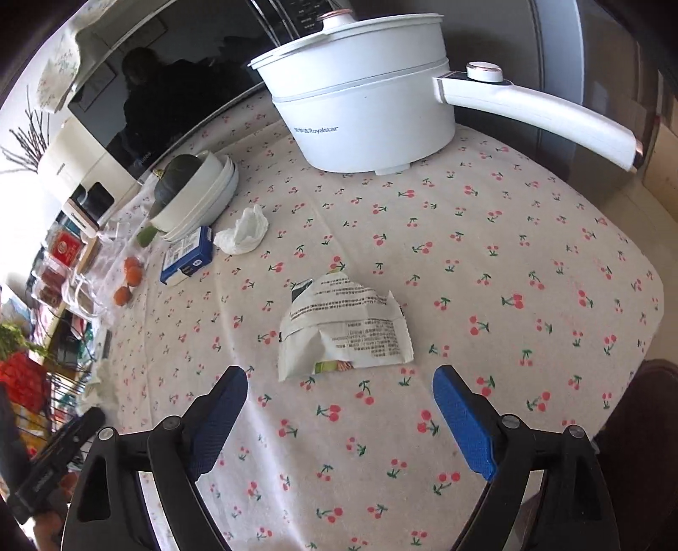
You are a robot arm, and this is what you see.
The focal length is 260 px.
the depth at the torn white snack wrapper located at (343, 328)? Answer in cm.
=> 17.7
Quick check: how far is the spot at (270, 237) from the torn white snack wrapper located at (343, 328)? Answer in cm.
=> 16.4
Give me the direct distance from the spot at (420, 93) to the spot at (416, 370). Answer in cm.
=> 25.0
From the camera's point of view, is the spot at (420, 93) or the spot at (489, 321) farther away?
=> spot at (420, 93)
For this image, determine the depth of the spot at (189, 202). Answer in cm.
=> 30.7
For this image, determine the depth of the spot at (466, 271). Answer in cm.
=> 18.6
